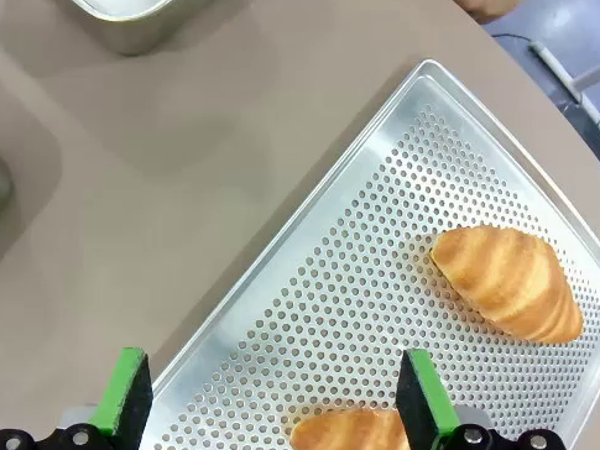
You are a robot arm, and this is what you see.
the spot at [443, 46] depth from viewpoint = 0.328m
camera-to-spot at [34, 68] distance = 0.246m
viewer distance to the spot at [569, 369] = 0.317m
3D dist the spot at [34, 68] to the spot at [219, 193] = 0.153m
